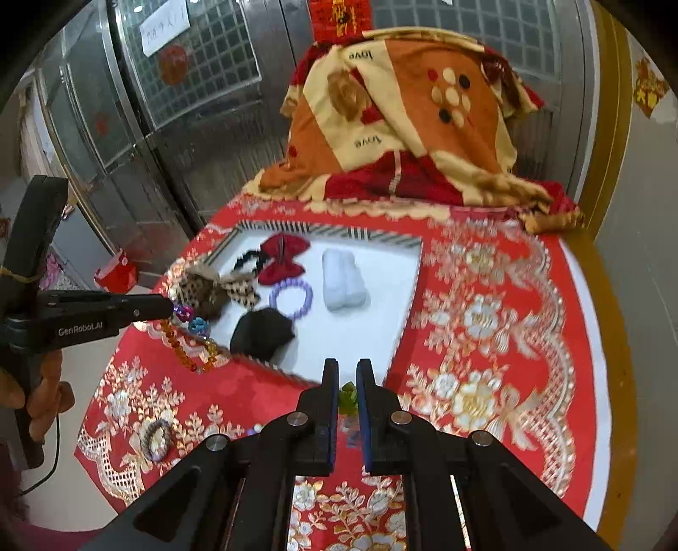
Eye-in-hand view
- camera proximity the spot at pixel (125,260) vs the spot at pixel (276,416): spot at pixel (276,416)
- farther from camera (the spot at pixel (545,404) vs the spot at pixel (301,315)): spot at pixel (301,315)
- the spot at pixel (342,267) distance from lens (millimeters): 322
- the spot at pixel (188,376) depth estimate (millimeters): 302
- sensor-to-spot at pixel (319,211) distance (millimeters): 486
